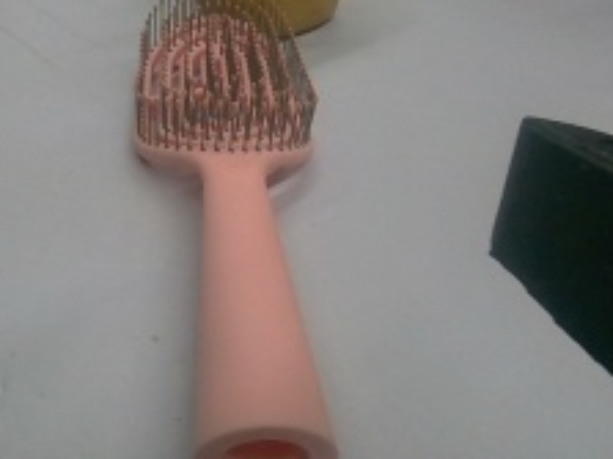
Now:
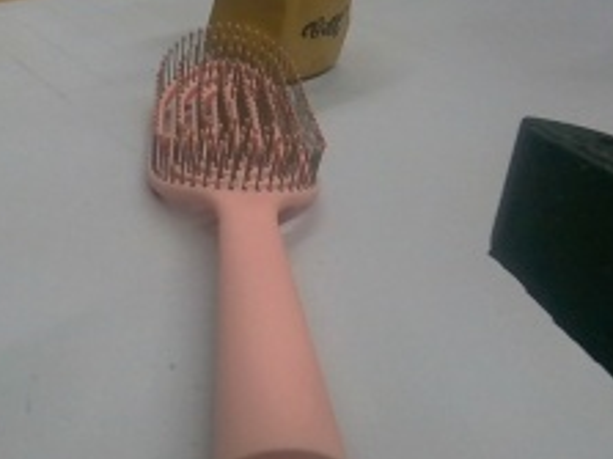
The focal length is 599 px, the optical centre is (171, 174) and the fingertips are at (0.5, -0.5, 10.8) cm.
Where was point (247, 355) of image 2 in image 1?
[228, 327]
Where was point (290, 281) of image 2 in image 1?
[277, 247]
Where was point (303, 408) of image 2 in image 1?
[288, 381]
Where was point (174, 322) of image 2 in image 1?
[159, 293]
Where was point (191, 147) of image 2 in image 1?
[177, 108]
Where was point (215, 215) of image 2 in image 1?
[201, 179]
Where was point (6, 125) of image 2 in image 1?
out of view
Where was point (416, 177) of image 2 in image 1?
[415, 133]
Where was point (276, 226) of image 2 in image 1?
[264, 189]
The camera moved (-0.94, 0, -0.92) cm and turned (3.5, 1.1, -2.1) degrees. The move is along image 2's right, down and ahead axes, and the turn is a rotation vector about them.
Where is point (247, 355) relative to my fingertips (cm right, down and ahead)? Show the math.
Same point in image 1: (228, 327)
Lens distortion: small
Corrected for the turn = (228, 327) rotated by (-3.5, -1.1, 2.1) degrees = (211, 368)
Disparity in x = 211 − 247 = -36 px
Pixels from centre = 211 − 171 = 40 px
Depth = (focal length × move right − pixels from centre × move ahead) ÷ disparity = (599 × (-0.94) − 40 × (-0.92)) ÷ (-36) = (-563.06 − (-36.8)) ÷ (-36) = -526.26 ÷ (-36) = 14.6 cm
Right of the camera = (x − centre x) × depth ÷ focal length = (247 − 171) × 14.6 ÷ 599 = 1.9 cm
Down from the camera = (y − centre y) × depth ÷ focal length = (355 − 174) × 14.6 ÷ 599 = 4.4 cm
Offset = (right, down, depth) − fingertips = (1.9, 4.4, 14.6) − (0.5, -0.5, 10.8) = (1.4, 4.9, 3.8) cm
Would the fingertips close on that exact spot? no
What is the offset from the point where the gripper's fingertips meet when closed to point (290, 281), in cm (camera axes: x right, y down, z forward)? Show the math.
Same point in image 1: (277, 247)
Lens distortion: small
Corrected for the turn = (277, 247) rotated by (-3.5, -1.1, 2.1) degrees = (263, 288)
Disparity in x = 263 − 290 = -27 px
Pixels from centre = 263 − 171 = 92 px
Depth = (focal length × move right − pixels from centre × move ahead) ÷ disparity = (599 × (-0.94) − 92 × (-0.92)) ÷ (-27) = (-563.06 − (-84.64)) ÷ (-27) = -478.42 ÷ (-27) = 17.7 cm
Right of the camera = (x − centre x) × depth ÷ focal length = (290 − 171) × 17.7 ÷ 599 = 3.5 cm
Down from the camera = (y − centre y) × depth ÷ focal length = (281 − 174) × 17.7 ÷ 599 = 3.2 cm
Offset = (right, down, depth) − fingertips = (3.5, 3.2, 17.7) − (0.5, -0.5, 10.8) = (3.0, 3.7, 6.9) cm
Would the fingertips close on that exact spot? no
